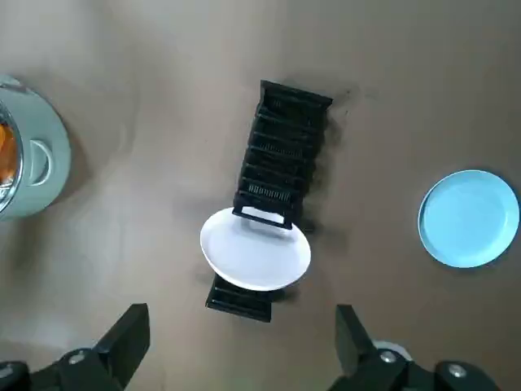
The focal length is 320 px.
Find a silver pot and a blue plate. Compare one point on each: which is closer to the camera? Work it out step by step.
Silver pot: pixel (32, 163), depth ≈ 48.3 cm
Blue plate: pixel (470, 218), depth ≈ 58.9 cm
Comparison: 48.3 < 58.9
Closer: silver pot
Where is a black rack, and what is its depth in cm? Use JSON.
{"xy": [281, 155], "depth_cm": 55.5}
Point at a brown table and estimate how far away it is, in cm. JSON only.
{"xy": [163, 65], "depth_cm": 57.6}
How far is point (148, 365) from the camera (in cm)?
65.7
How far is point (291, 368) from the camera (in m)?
0.65
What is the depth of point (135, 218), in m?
0.62
